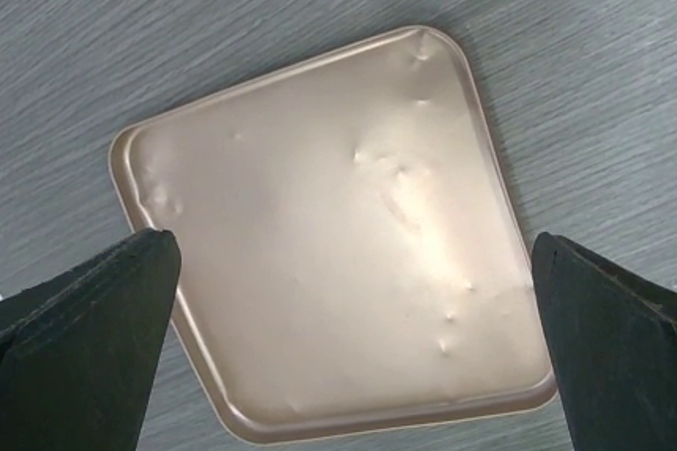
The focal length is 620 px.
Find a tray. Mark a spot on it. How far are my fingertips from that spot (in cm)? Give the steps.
Where the fingertips would meet: pixel (353, 241), depth ≈ 14.9 cm
Tray: pixel (357, 295), depth ≈ 30.4 cm
Forward = object depth - fingertip depth = 30.4 - 14.9 = 15.5 cm
Right of the fingertips ≈ -0.2 cm
Down from the fingertips ≈ 4.5 cm
Straight-line distance = √(forward² + right² + down²) = √(15.5² + (-0.2)² + 4.5²) = 16.1 cm
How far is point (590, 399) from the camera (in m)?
0.11
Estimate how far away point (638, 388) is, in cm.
9.3
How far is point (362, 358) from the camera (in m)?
0.31
